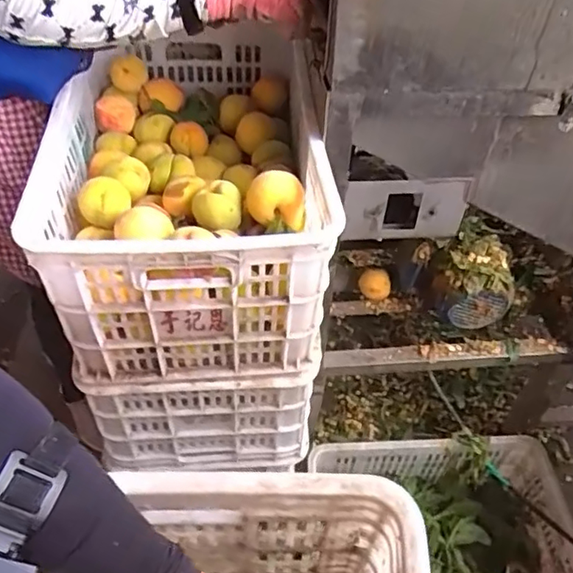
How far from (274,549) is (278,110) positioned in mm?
698

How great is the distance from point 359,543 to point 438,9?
563 millimetres

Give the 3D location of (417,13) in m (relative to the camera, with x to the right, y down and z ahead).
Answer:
(0.150, -0.311, 0.641)

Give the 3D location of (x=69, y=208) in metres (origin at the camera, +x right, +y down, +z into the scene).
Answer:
(-0.291, -0.104, 0.773)

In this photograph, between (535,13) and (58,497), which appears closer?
(58,497)

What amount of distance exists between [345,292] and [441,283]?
0.838ft

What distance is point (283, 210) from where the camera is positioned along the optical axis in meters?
0.724

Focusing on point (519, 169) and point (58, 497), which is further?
point (519, 169)

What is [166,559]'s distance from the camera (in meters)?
0.365

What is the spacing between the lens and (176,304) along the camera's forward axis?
689mm

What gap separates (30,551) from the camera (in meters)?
0.340

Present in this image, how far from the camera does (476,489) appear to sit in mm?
1379

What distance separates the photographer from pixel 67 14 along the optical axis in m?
0.614

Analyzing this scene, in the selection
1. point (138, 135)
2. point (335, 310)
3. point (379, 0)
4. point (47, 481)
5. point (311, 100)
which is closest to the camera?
point (47, 481)

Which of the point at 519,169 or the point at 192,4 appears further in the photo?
the point at 519,169

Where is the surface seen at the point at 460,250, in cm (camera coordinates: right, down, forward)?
(35.0, -7.3, 113.2)

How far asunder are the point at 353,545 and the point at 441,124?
517mm

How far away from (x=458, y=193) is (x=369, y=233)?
15.4 centimetres

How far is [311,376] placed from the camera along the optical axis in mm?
844

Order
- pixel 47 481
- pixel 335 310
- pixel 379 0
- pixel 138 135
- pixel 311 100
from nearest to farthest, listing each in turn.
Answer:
pixel 47 481 → pixel 379 0 → pixel 311 100 → pixel 138 135 → pixel 335 310

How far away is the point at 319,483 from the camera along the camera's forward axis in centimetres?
43.8

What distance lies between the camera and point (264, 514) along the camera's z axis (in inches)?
18.16

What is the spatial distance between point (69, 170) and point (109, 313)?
0.682ft
